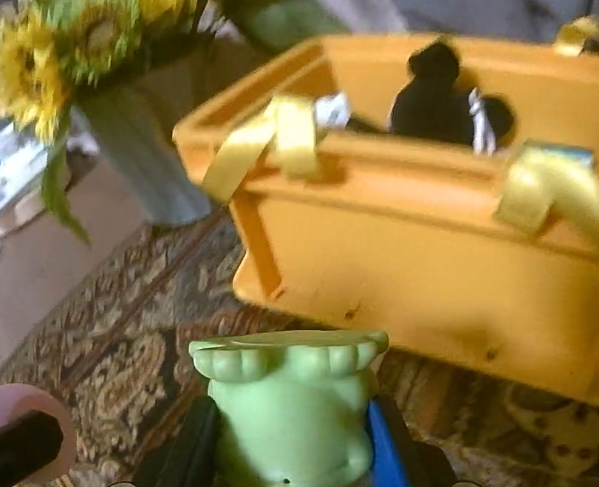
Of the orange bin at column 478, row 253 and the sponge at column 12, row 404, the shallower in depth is the sponge.
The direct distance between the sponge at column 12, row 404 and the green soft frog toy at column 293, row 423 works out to ten centimetres.
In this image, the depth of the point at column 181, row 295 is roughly thirty-six centimetres.
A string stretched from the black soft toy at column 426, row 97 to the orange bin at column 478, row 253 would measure thirteen centimetres.
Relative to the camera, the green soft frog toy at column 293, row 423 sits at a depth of ten centimetres.
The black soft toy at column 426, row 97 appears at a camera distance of twenty-eight centimetres.
